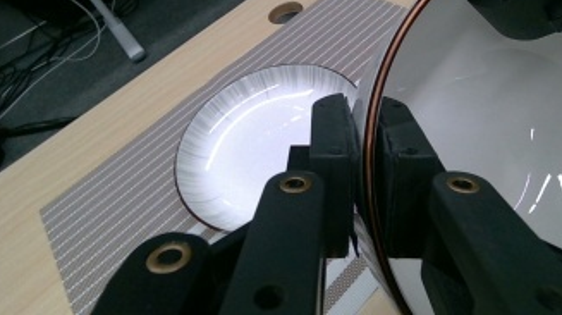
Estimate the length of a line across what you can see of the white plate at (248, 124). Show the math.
Actual size ≈ 17.5 cm
Edge pixels: (188, 207), (309, 66)
Size in the image = sqrt((309 - 188)^2 + (207 - 66)^2) = 186 px
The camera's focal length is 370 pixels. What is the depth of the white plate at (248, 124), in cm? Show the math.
Distance from the camera = focal length * actual size / size in the image = 370 * 17.5 / 186 = 34.8 cm
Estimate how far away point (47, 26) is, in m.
1.926
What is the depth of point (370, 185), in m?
0.080
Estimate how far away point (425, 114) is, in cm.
13.8
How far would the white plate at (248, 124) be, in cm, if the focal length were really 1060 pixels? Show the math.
Distance from the camera = focal length * actual size / size in the image = 1060 * 17.5 / 186 = 99.7 cm
